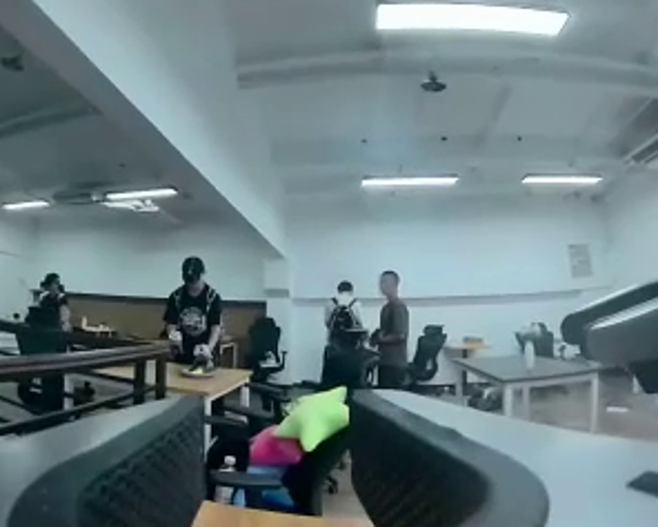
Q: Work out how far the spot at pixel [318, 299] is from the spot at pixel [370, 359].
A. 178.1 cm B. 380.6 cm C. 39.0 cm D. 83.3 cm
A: B
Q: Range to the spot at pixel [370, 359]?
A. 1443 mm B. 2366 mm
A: A
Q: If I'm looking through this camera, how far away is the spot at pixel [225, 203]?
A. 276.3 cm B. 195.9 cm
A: A
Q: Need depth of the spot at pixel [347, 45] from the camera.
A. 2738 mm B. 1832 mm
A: A
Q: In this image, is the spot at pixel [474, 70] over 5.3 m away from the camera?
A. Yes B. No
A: B
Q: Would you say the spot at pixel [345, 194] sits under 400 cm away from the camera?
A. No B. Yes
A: A
